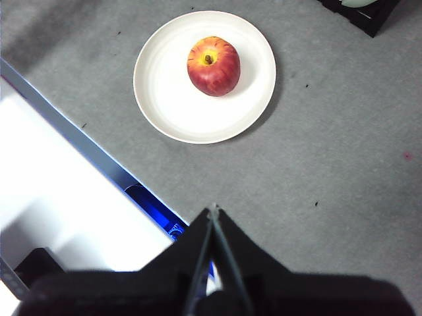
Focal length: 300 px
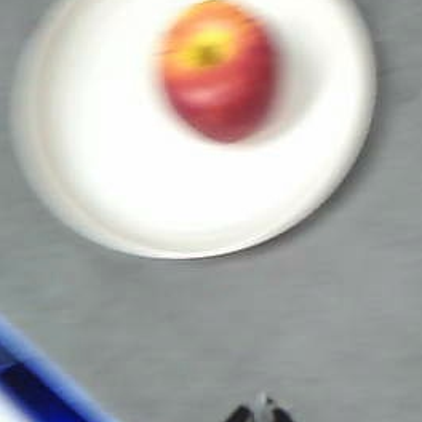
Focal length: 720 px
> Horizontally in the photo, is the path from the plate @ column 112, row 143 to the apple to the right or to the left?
Right.
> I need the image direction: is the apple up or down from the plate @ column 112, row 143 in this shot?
Up.
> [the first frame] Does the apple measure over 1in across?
Yes.
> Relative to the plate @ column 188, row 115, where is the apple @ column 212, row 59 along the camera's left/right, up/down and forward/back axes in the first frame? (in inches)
1.4in to the right / 2.6in up / 1.9in back.
